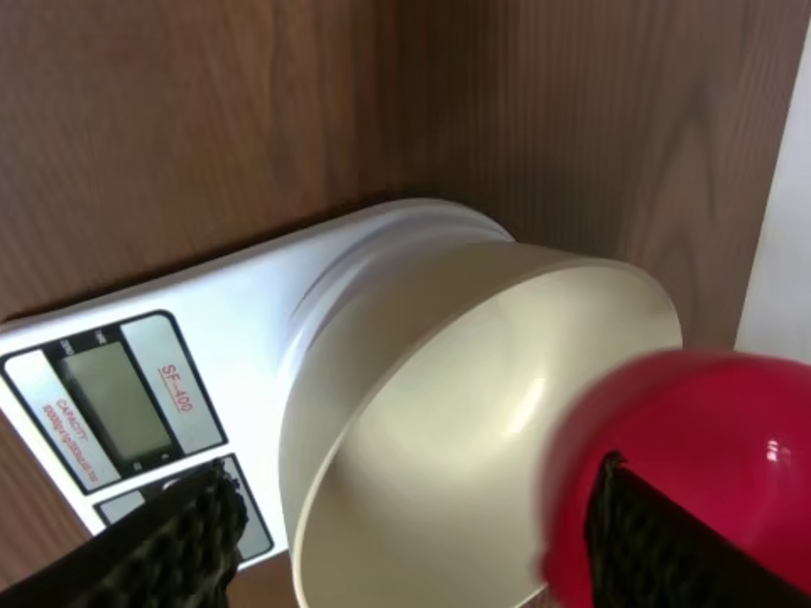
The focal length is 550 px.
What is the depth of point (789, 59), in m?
0.338
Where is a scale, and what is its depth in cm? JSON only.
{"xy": [139, 379], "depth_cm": 19.6}
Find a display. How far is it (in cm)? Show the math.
Pixel: (98, 369)
Edge pixels: (95, 414), (144, 388)
Apparent span = sqrt((144 - 95)^2 + (414 - 388)^2) = 55 px
True span ≈ 1.9 cm
Distance from the camera = focal length * true span / apparent span = 550 * 1.9 / 55 = 19.0 cm
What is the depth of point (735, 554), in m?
0.064
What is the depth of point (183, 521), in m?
0.077
